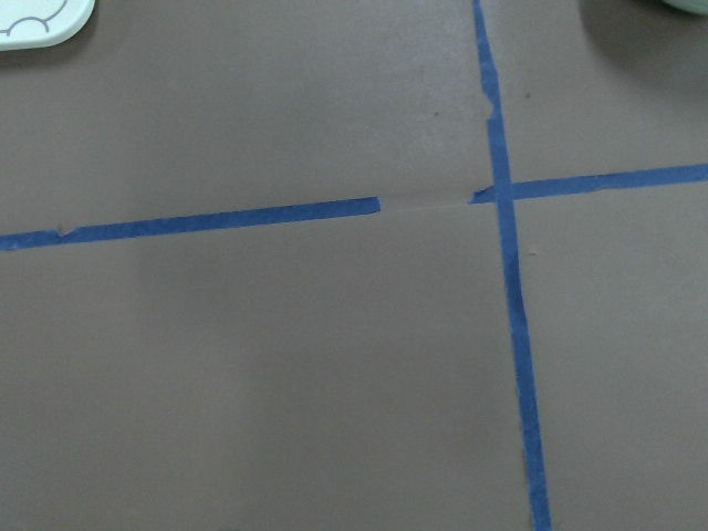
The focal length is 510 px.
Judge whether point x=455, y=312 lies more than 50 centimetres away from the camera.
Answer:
No.
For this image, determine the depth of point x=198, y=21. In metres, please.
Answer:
0.324 metres, roughly.
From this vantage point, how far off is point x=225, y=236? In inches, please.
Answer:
Depth: 12.0 inches.
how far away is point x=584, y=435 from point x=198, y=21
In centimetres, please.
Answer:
I'd say 33.7 centimetres.
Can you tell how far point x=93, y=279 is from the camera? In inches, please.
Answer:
Close to 12.0 inches.
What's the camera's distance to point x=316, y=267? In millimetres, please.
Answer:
The depth is 300 millimetres.
